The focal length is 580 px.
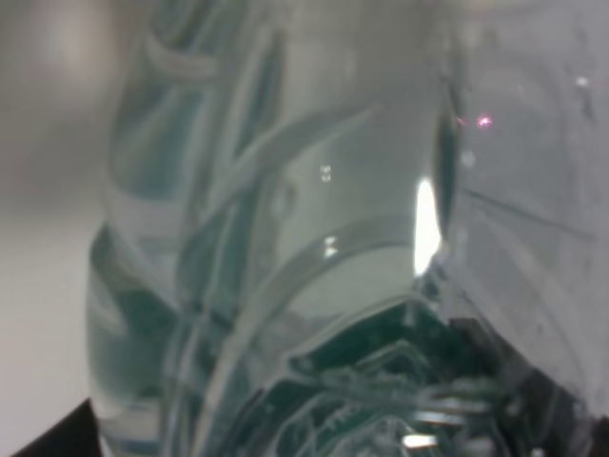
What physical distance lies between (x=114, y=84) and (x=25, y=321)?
3.26 inches

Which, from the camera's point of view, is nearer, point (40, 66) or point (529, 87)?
point (40, 66)

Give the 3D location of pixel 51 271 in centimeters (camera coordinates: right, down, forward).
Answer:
(-8.4, 1.4, 19.3)

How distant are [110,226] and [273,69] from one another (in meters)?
0.099

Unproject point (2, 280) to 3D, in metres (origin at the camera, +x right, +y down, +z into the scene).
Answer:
(-0.092, 0.015, 0.177)

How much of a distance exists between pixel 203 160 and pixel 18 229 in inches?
3.12

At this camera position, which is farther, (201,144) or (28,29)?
(201,144)

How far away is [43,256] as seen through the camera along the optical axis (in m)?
0.189

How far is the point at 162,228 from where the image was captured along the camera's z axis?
0.731 ft

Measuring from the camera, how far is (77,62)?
7.19 inches

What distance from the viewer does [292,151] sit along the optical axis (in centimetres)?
25.8

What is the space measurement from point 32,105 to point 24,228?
1.48 inches

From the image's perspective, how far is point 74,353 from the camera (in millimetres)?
208

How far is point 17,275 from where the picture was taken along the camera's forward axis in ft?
0.596

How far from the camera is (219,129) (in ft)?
0.791

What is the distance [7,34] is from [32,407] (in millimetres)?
120

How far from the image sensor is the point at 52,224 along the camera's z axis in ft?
0.622

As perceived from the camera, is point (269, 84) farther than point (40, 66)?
Yes

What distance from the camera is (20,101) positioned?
0.171 metres

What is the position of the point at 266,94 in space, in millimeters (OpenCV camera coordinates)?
(-17, -59, 253)

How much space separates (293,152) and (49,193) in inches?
4.21
